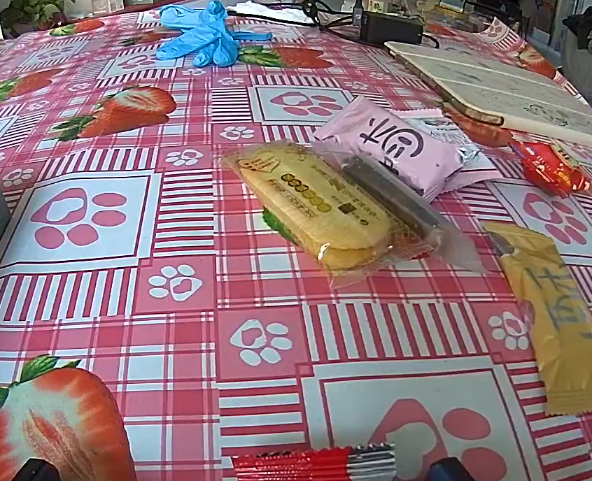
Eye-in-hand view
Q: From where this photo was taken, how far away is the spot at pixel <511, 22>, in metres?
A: 1.295
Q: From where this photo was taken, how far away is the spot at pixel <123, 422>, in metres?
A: 0.107
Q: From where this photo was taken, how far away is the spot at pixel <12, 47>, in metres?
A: 0.467
